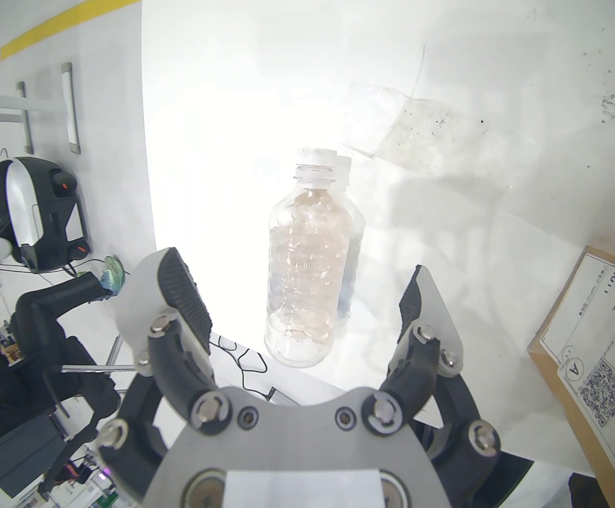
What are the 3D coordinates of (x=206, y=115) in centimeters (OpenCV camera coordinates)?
(-9.3, -14.1, 22.3)

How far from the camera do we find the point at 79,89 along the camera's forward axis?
1.126 m

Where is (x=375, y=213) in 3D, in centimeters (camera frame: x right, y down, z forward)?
(6.3, -3.6, 19.1)

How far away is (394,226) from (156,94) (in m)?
0.283

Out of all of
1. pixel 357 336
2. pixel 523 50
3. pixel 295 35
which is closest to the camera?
pixel 523 50

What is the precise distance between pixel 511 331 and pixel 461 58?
20.6 centimetres

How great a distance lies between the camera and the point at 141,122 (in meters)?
1.011

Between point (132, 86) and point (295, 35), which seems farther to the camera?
point (132, 86)

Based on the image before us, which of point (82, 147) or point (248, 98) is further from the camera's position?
point (82, 147)

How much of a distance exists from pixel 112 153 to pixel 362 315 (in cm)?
153.3

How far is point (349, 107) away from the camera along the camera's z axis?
17.4 cm

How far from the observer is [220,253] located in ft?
0.897

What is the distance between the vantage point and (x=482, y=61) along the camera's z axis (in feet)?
0.443

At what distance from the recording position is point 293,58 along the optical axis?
7.02 inches

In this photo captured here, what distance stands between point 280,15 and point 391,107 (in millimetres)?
117

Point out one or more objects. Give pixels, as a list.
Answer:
- clear bottle (307,270)

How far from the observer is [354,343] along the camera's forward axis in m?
0.239

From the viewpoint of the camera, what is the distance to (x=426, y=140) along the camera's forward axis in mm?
162
